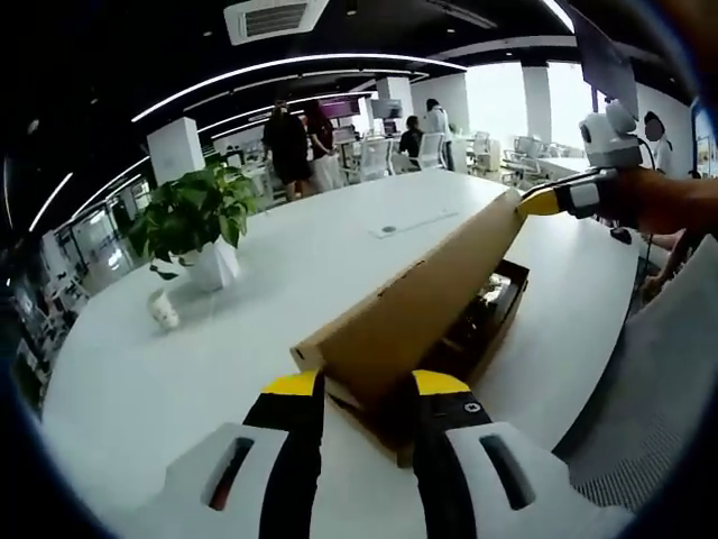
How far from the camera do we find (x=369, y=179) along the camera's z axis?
266.8cm

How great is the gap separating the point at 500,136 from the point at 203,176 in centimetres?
571.2

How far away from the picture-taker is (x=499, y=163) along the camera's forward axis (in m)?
4.04

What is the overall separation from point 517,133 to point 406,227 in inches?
205.25

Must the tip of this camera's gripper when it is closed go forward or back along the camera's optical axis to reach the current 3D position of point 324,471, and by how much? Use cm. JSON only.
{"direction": "forward", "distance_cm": 6.6}

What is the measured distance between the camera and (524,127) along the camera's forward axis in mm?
3574

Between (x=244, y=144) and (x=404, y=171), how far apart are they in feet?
14.71

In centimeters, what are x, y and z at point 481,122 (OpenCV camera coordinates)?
(267.2, -340.1, 435.4)

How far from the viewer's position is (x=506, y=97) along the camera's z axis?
3569mm

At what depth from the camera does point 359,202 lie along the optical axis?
0.90 m

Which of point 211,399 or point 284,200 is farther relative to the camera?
point 284,200

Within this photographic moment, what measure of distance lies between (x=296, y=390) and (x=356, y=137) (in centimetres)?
392.4

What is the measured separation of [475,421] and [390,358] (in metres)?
0.05

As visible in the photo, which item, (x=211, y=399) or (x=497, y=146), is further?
(x=497, y=146)

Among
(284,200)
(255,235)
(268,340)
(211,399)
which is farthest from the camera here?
(284,200)

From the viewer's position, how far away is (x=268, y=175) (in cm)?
274.7

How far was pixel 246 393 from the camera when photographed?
0.924 ft

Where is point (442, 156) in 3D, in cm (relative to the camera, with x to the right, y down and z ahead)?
(109.6, -163.6, 310.6)

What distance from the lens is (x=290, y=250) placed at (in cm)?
63.8

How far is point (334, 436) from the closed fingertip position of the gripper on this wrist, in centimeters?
18.4

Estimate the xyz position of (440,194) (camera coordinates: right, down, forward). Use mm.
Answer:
(284, -287, 873)

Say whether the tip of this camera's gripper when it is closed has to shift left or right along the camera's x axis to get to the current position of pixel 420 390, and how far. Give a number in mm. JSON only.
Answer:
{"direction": "right", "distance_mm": 24}

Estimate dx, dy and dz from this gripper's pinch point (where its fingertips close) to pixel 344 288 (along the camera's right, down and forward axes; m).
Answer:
(-0.043, -0.011, 0.343)

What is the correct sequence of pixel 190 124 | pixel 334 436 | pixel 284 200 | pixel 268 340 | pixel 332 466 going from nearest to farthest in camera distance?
pixel 332 466, pixel 334 436, pixel 268 340, pixel 284 200, pixel 190 124

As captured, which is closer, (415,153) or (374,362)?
(374,362)

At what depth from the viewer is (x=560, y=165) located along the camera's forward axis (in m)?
1.58

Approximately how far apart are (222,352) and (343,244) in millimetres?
397
